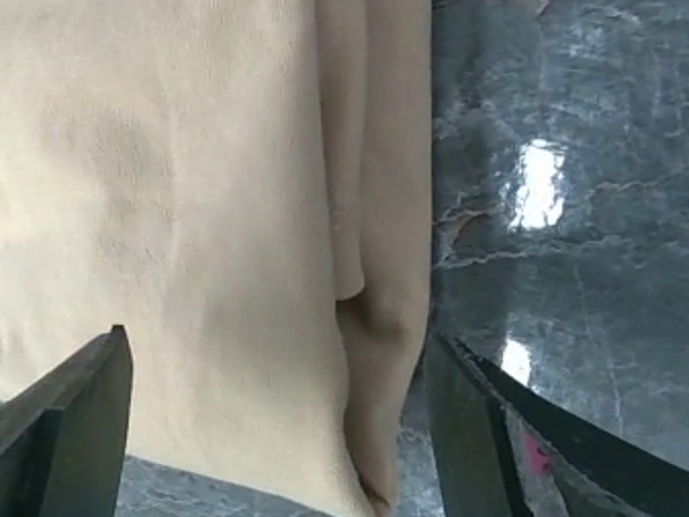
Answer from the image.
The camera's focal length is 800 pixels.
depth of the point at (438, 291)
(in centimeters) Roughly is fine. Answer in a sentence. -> From the viewpoint of this photo, the point at (438, 291) is 18 centimeters away.
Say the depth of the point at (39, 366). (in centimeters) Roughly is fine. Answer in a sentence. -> The z-distance from the camera to the point at (39, 366) is 20 centimeters.
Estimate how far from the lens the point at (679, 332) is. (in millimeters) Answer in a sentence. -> The camera is separated from the point at (679, 332) by 156 millimeters.
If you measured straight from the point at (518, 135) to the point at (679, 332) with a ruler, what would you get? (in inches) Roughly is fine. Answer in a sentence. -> The segment joining the point at (518, 135) and the point at (679, 332) has a length of 2 inches.
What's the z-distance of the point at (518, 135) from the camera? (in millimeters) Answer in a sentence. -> The point at (518, 135) appears at a camera distance of 167 millimeters.
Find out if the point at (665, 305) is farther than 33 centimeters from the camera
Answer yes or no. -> no
